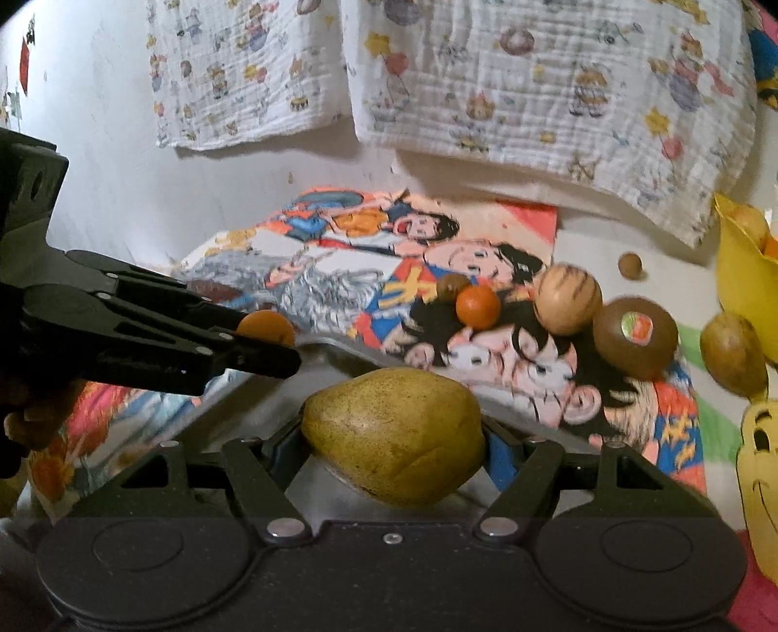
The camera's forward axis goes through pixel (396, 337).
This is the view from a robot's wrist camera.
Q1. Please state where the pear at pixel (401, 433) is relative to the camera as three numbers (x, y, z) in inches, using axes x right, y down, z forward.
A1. (0.1, 1.2, 4.3)

